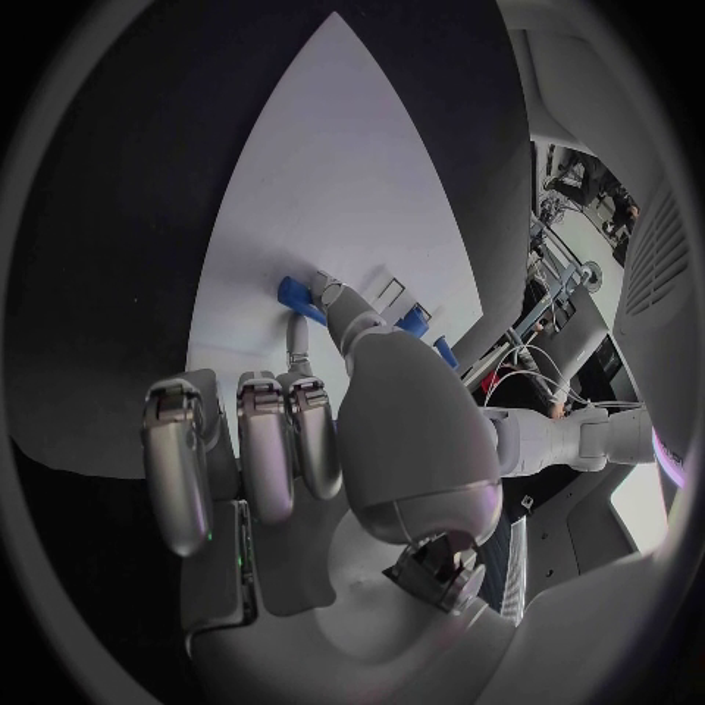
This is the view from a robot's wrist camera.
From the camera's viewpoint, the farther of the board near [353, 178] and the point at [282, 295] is the point at [282, 295].
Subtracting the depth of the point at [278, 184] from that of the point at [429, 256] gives 74mm.
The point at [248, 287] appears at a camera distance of 107mm.
